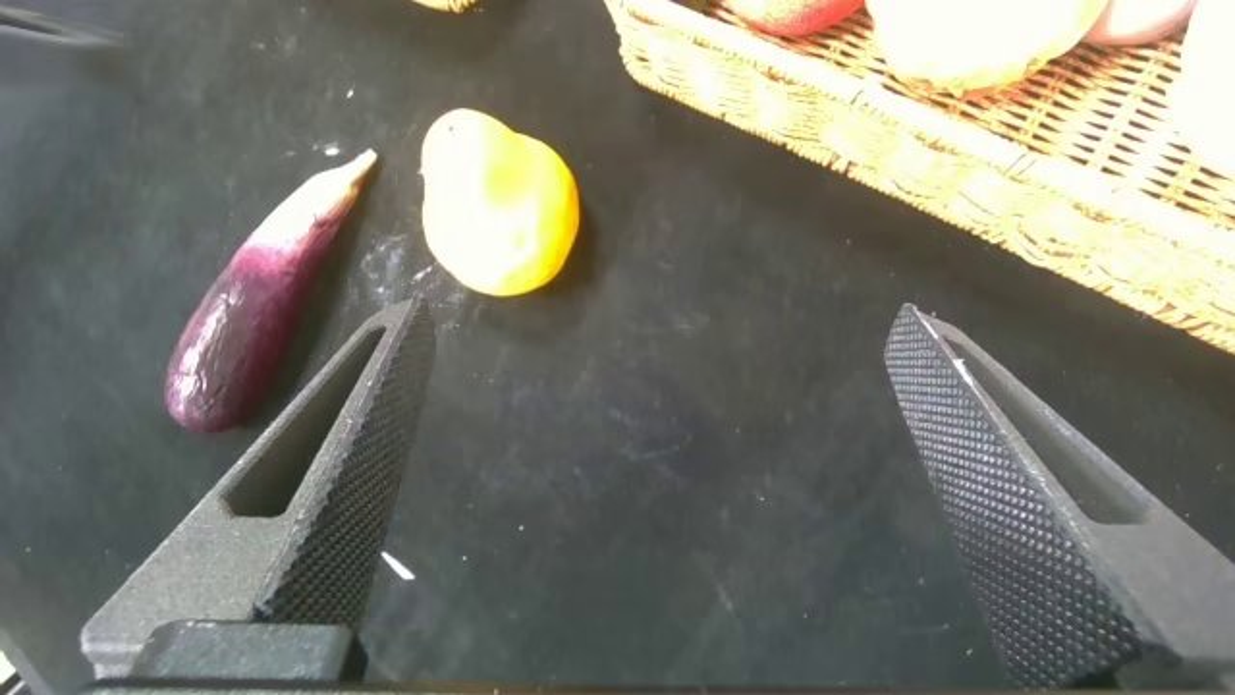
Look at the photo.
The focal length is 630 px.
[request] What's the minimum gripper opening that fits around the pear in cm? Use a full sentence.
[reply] For the pear, the width is 7 centimeters.
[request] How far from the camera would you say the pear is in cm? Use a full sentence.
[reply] The pear sits 26 centimeters from the camera.
